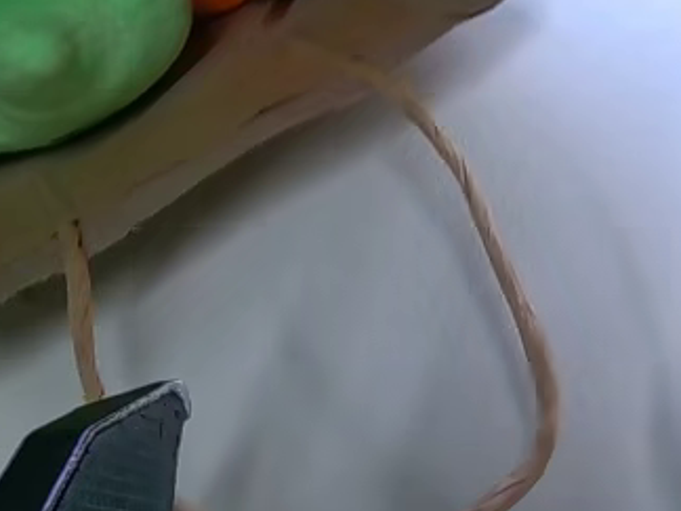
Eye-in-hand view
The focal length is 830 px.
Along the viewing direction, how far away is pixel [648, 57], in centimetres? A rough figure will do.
20 cm.
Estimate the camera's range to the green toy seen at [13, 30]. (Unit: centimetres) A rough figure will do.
19 cm.
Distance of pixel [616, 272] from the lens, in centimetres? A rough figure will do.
16 cm.
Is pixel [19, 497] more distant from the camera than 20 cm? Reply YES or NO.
NO.
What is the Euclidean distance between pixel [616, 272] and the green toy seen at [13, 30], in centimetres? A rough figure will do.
14 cm.
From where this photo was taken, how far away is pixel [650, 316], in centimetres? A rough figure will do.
15 cm.
